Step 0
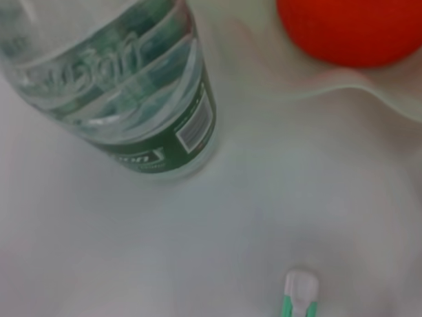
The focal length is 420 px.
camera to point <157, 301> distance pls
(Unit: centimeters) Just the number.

20.7

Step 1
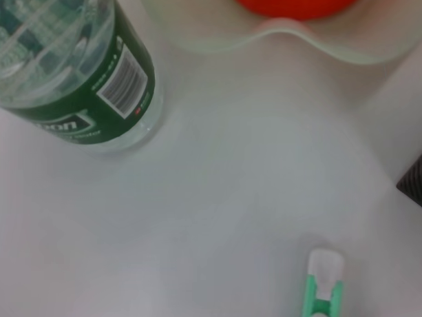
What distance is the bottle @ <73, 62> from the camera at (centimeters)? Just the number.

12.8

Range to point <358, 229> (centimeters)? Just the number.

19.4

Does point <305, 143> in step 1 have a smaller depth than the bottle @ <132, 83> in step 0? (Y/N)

N

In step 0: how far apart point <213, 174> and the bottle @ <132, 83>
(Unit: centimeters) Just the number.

10.8

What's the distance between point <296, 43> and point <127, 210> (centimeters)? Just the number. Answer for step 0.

12.3

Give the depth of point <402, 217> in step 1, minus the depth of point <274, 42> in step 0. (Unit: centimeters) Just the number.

-3.4

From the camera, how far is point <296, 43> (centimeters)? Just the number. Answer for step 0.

21.7

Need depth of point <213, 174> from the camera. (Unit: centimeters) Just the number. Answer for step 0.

21.8

